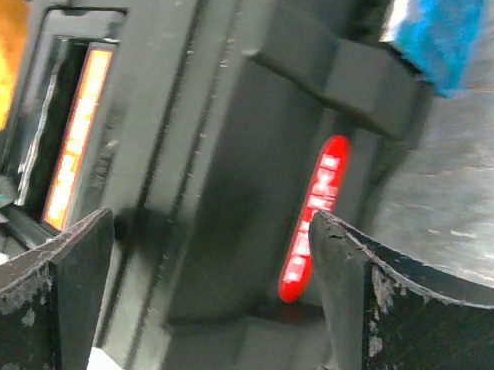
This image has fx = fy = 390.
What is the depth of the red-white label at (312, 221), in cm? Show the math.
Physical span ≈ 7.8 cm
Endpoints: (286, 301), (341, 136)
Apparent span = √((341 − 286)² + (301 − 136)²) = 174 px
Depth = focal length × physical span / apparent span = 390 × 7.8 / 174 = 17.5 cm
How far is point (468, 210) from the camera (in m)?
0.26
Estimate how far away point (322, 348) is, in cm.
18.0
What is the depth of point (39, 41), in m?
0.22
